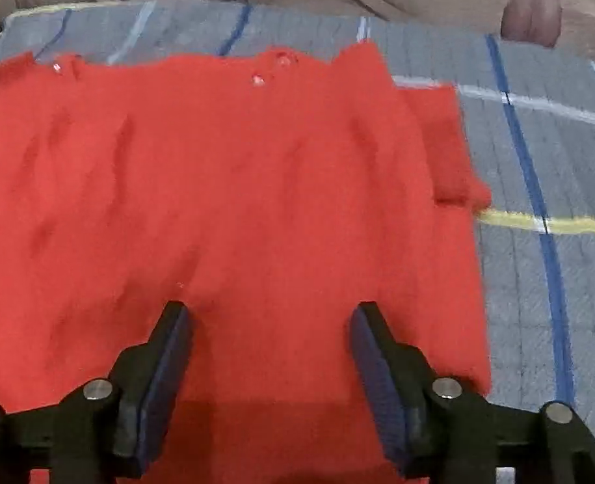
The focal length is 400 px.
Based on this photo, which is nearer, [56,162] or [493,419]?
[493,419]

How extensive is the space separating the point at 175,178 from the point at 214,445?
10.3 cm

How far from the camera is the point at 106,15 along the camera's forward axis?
31.8 cm

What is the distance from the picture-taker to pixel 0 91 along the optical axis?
224 mm

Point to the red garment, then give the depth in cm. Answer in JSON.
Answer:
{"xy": [156, 223], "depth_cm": 14.7}

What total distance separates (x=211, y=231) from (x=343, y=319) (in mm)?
58

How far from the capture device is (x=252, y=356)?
0.391 ft

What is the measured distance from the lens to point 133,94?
0.20m

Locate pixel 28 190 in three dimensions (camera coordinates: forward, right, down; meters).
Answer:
(0.155, -0.124, -0.022)

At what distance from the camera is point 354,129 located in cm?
15.9

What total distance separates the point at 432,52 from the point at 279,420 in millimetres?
262

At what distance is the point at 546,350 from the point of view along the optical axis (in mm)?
129

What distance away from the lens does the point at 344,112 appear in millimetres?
167

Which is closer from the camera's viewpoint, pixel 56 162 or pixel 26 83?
pixel 56 162

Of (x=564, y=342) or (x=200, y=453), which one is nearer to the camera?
(x=200, y=453)

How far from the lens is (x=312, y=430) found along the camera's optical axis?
0.348ft

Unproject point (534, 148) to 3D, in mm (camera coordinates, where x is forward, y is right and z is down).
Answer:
(201, 139, -51)

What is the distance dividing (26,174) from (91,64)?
0.504 ft
